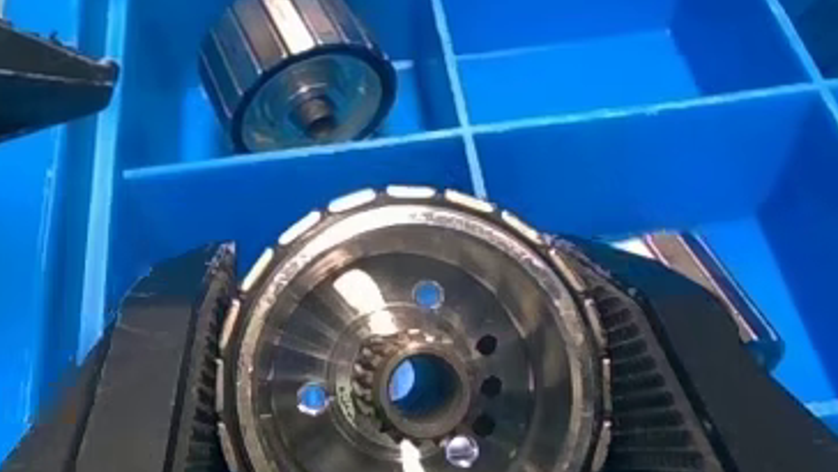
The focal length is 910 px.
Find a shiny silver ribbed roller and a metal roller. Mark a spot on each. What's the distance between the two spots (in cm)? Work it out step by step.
Shiny silver ribbed roller: at (293, 72), depth ≈ 16.1 cm
Metal roller: at (417, 374), depth ≈ 8.2 cm
Gap across the image ≈ 3.7 cm
Depth gap = 16.1 − 8.2 = 7.9 cm
Total distance = √(gap across the image² + depth gap²) = √(3.7² + 7.9²) = 8.7 cm
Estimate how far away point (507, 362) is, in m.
0.083
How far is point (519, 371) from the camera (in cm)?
8.2
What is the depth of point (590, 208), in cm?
15.9
